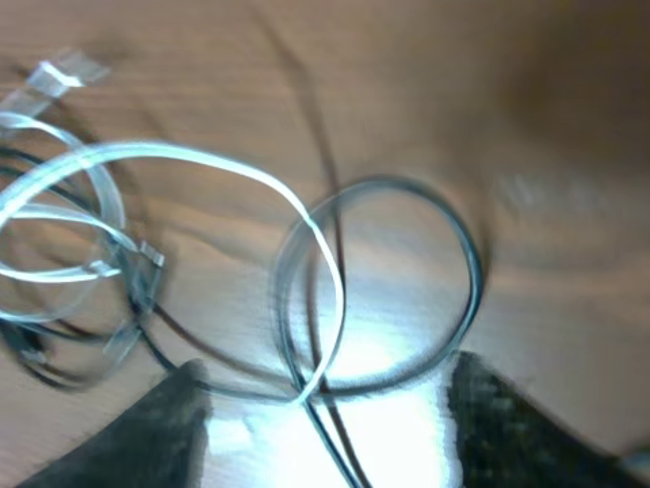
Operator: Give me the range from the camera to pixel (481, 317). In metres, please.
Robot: It's about 0.180 metres away.
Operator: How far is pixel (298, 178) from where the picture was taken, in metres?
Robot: It's 0.197 metres away.
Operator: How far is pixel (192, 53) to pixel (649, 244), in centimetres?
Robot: Just about 20.5 centimetres.
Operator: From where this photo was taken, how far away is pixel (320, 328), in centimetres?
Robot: I'd estimate 20.3 centimetres.
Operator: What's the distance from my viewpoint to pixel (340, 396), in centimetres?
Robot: Close to 20.5 centimetres.
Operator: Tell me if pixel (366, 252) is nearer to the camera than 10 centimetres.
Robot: No
